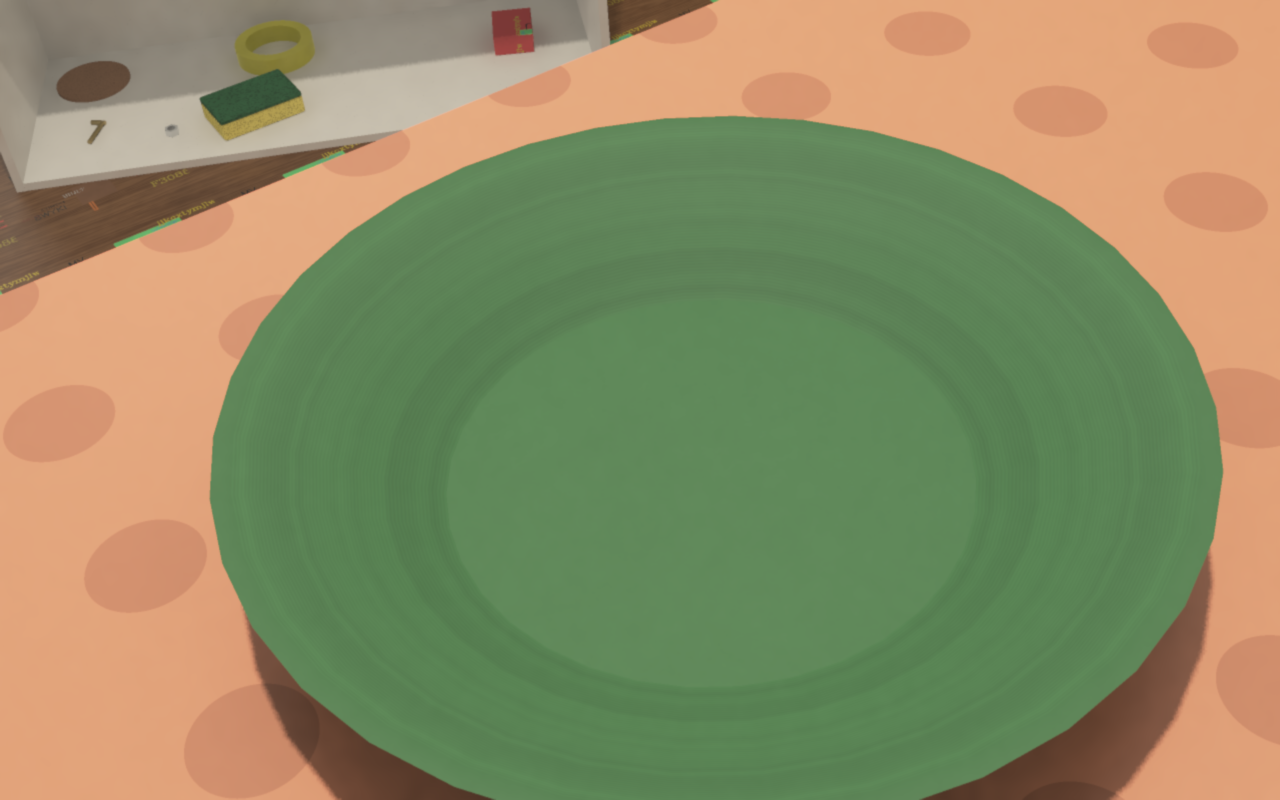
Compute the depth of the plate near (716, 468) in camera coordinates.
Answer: 9.7 in
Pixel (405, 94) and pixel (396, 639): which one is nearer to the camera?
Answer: Pixel (396, 639)
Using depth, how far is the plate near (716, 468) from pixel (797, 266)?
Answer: 1.9 in
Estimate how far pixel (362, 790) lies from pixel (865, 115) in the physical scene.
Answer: 7.2 in
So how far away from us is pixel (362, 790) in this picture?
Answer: 8.3 in
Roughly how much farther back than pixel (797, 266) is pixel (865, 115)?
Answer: 1.9 in
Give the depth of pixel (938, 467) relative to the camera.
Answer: 9.6 in
